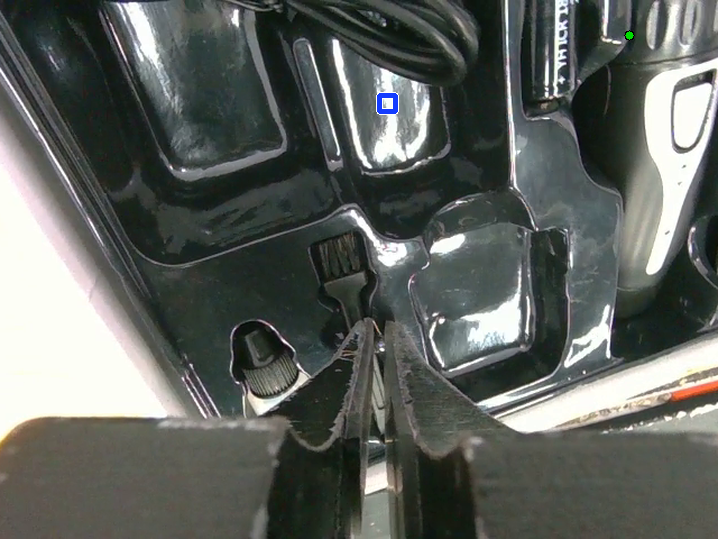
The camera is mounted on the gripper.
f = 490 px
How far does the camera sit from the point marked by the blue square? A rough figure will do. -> About 15 cm from the camera.
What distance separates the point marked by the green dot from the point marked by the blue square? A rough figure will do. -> I get 7 cm.
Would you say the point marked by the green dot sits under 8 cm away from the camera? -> No
